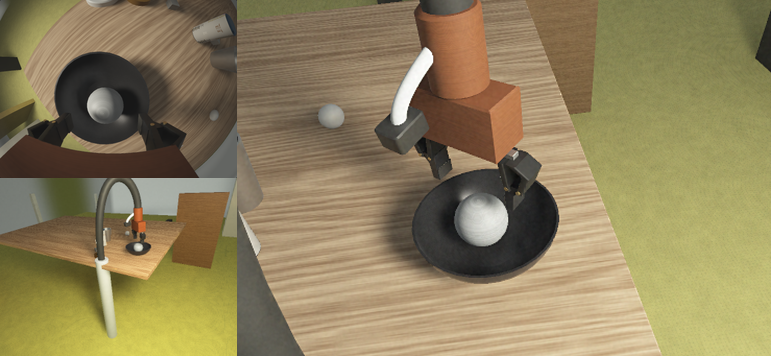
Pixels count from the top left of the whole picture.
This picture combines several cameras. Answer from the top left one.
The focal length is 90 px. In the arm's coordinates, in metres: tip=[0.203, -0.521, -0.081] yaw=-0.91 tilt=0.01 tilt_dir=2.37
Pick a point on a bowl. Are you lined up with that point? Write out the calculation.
Bowl: pixel (94, 77)
Spot straight below the gripper: (105, 116)
Offset right in the picture ≈ -0.029 m
Offset up in the picture ≈ 0.053 m
Picture right, in the arm's axes = (cos(yaw), sin(yaw)) = (cos(-0.91), sin(-0.91)) = (0.614, -0.790)
Picture up, in the arm's axes = (-sin(yaw), cos(yaw)) = (0.790, 0.614)
Move = offset right × picture right + offset up × picture up = -0.029 × (0.614, -0.790) + 0.053 × (0.790, 0.614) = (0.024, 0.055) m
Goal = tip + move = (0.203, -0.521) + (0.024, 0.055) = (0.227, -0.466) m
Length of the move = √(0.024² + 0.055²) = 0.060 m
Lined up (within 0.02 m)? 0.060 ≥ 0.02, so no
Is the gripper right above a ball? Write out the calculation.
Ball: pixel (105, 105)
Spot straight below the gripper: (105, 116)
Offset right in the picture ≈ 0.001 m
Offset up in the picture ≈ 0.017 m
Picture right, in the arm's axes = (cos(yaw), sin(yaw)) = (cos(-0.91), sin(-0.91)) = (0.614, -0.790)
Picture up, in the arm's axes = (-sin(yaw), cos(yaw)) = (0.790, 0.614)
Move = offset right × picture right + offset up × picture up = 0.001 × (0.614, -0.790) + 0.017 × (0.790, 0.614) = (0.014, 0.010) m
Goal = tip + move = (0.203, -0.521) + (0.014, 0.010) = (0.217, -0.511) m
Length of the move = √(0.014² + 0.010²) = 0.017 m
Lined up (within 0.02 m)? 0.017 < 0.02, so yes
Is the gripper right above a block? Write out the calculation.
Block: pixel (172, 5)
Spot straight below the gripper: (105, 116)
Offset right in the picture ≈ 0.164 m
Offset up in the picture ≈ 0.253 m
Picture right, in the arm's axes = (cos(yaw), sin(yaw)) = (cos(-0.91), sin(-0.91)) = (0.614, -0.790)
Picture up, in the arm's axes = (-sin(yaw), cos(yaw)) = (0.790, 0.614)
Move = offset right × picture right + offset up × picture up = 0.164 × (0.614, -0.790) + 0.253 × (0.790, 0.614) = (0.301, 0.026) m
Goal = tip + move = (0.203, -0.521) + (0.301, 0.026) = (0.504, -0.495) m
Length of the move = √(0.301² + 0.026²) = 0.302 m
Lined up (within 0.02 m)? 0.302 ≥ 0.02, so no
